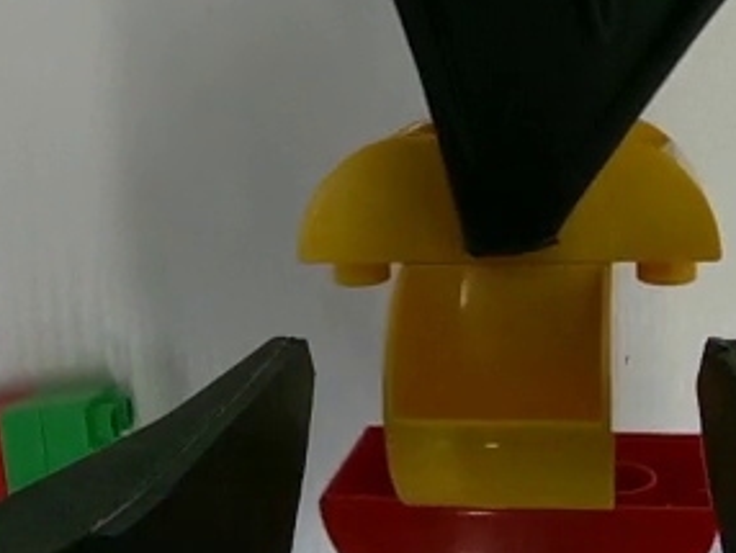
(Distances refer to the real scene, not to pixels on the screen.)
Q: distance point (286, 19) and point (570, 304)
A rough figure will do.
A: Straight line: 0.15 m.
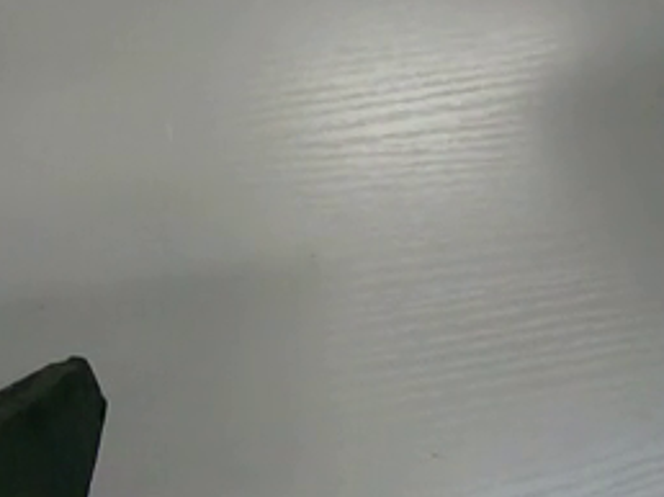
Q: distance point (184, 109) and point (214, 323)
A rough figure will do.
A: Straight line: 0.06 m.
